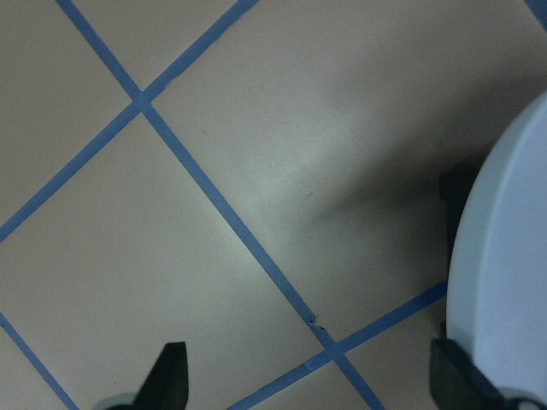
- Estimate the distance between the camera and the spot at pixel <403, 326>. Use centimetres. Just the number.
= 28.4
- From where this photo was taken, how far away is the spot at pixel <306, 210>? Use centimetres. Just the number.
= 28.1
- Quick one: depth of the spot at pixel <249, 278>? Use centimetres. Just the number.
= 29.9
- The spot at pixel <136, 91> is how far from the camera? Use centimetres. Just the number.
= 28.6
- Would you say the spot at pixel <197, 395> lies more than 15 cm from where the camera is? Write 1 for yes and 0 for no.
= 1
- Estimate the camera's range to the spot at pixel <457, 219>. Use centimetres. Just the number.
= 26.4
